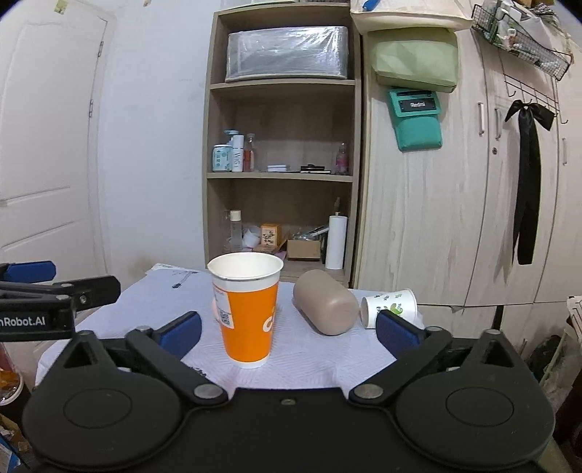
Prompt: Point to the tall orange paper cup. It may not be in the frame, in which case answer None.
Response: (247, 309)

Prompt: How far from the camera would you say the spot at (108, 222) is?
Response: It's roughly 1.294 metres from the lens.

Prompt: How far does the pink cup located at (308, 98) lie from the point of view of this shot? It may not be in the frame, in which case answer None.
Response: None

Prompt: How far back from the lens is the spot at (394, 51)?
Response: Looks like 0.497 metres.

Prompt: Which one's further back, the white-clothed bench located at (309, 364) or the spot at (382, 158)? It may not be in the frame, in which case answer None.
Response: The spot at (382, 158) is the more distant one.

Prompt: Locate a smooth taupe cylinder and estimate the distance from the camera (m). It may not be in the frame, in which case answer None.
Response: (326, 307), 0.377 metres

